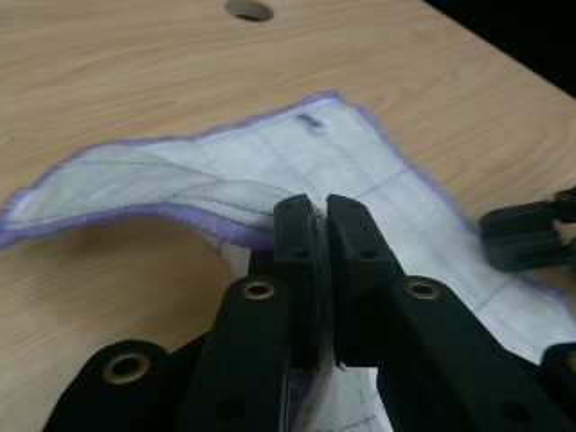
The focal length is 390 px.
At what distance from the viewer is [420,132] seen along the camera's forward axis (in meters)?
0.320

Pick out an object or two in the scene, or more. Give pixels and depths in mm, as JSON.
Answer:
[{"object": "cloth", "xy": [170, 177], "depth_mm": 160}]

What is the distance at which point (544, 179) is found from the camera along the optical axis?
1.037 feet

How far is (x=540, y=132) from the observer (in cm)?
36.1

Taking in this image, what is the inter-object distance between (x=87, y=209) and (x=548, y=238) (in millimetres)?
239

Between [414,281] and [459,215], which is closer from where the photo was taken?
[414,281]

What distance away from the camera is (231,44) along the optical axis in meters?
0.345

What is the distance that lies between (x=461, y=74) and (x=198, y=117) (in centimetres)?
28.1

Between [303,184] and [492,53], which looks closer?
[303,184]

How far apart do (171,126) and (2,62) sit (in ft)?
0.429

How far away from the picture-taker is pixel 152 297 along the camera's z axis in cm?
18.6

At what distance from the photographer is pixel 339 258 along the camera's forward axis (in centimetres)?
8.7

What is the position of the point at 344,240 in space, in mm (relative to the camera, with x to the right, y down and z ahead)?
(12, 5, 86)

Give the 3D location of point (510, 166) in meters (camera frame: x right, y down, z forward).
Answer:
(0.179, -0.040, 0.317)

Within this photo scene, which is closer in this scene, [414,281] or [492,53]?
[414,281]

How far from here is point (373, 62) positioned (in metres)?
0.378

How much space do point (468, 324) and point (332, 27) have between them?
0.404 meters

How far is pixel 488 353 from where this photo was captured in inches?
2.22
